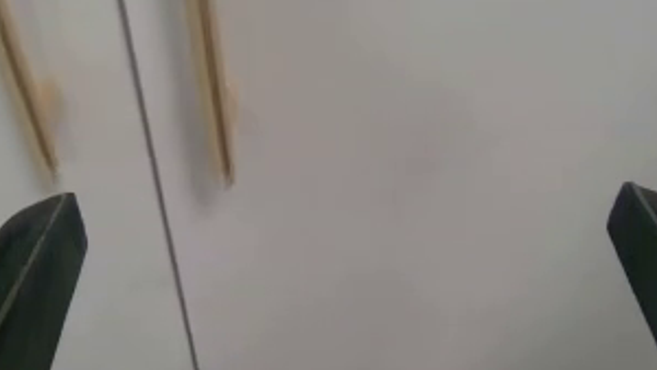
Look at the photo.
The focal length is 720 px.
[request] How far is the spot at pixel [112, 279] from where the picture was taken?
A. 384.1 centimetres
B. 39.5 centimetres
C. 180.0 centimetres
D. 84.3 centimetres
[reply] B
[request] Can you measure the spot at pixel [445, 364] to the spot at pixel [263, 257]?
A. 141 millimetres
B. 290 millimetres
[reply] A
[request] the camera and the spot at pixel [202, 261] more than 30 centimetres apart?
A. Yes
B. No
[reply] A
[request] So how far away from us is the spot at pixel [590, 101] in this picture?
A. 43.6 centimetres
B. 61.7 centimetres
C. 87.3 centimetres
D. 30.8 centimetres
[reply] D
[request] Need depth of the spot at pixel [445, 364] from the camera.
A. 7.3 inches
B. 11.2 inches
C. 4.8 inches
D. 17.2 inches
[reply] D
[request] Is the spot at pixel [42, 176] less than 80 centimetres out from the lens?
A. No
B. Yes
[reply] B
